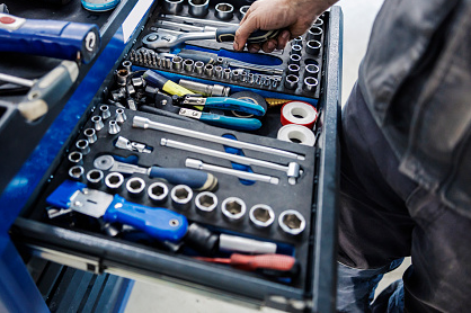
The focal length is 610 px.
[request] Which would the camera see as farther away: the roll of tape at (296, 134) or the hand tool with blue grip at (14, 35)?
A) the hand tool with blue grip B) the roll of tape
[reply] B
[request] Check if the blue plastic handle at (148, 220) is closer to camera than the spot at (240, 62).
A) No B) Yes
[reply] B
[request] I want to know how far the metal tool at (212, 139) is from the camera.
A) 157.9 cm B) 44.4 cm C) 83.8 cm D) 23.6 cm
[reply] C
